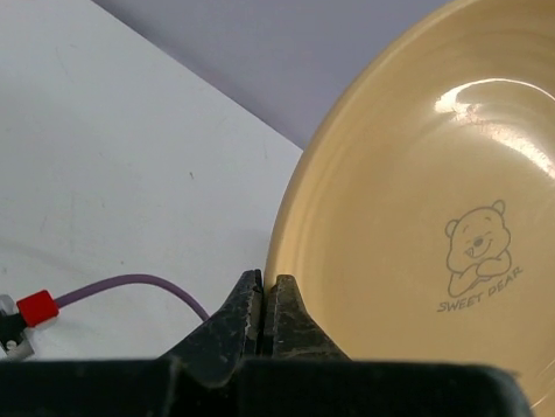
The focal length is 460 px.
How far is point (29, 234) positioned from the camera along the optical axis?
41.4 centimetres

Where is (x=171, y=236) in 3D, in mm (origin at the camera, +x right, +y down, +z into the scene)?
(-123, 33, 537)

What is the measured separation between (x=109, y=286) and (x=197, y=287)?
11.3cm

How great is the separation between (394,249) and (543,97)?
79mm

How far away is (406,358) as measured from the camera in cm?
18.1

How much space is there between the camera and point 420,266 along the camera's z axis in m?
0.17

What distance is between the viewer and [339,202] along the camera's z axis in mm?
154

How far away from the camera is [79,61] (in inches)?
20.60

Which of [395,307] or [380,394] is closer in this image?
[380,394]

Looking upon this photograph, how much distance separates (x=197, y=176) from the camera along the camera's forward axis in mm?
602

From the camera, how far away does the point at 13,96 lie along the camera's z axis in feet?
1.47

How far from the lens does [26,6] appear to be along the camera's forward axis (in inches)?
19.48

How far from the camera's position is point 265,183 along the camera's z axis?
0.71 metres

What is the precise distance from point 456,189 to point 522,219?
0.04 meters

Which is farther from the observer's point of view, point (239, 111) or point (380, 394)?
point (239, 111)

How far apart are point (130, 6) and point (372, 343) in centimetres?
55.7

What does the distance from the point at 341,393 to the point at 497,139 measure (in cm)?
16.2

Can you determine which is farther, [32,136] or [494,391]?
[32,136]

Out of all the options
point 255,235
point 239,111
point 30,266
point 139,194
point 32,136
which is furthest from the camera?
point 239,111

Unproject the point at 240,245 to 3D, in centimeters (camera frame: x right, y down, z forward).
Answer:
(-5.0, 5.1, 62.2)

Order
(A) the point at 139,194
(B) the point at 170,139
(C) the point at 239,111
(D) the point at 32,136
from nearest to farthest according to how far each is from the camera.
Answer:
(D) the point at 32,136 → (A) the point at 139,194 → (B) the point at 170,139 → (C) the point at 239,111

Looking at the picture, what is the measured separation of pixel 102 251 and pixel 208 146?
233 mm

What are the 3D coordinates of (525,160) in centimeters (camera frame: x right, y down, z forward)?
(9.6, -1.8, 17.5)
